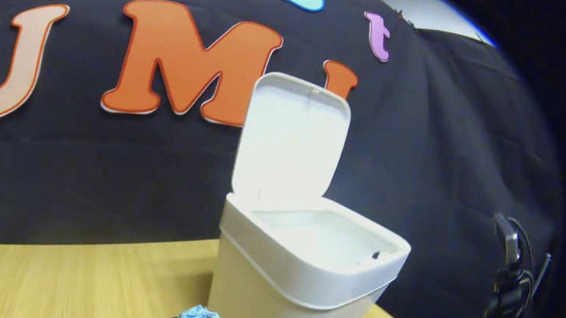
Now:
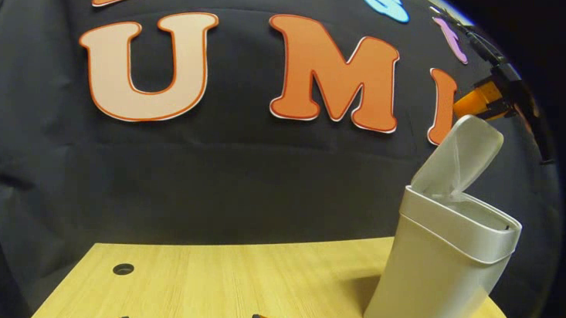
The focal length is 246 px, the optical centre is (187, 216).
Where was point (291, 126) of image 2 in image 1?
[127, 121]
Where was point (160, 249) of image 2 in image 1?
[7, 250]
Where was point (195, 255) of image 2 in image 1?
[35, 256]
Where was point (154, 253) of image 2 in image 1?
[0, 254]
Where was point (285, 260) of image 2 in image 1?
[124, 262]
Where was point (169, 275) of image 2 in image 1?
[7, 277]
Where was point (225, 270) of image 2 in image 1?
[59, 273]
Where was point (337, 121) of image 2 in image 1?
[182, 114]
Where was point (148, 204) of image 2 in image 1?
out of view
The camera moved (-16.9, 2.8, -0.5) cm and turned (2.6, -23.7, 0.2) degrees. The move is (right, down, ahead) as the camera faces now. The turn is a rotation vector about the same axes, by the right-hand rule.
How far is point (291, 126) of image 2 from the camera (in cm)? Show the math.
Match in image 1: (127, 121)
Lens distortion: too large to triangulate
Depth ≈ 49.7 cm
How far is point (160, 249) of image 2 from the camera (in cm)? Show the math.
Match in image 1: (7, 250)
Lens distortion: too large to triangulate
Depth ≈ 71.8 cm
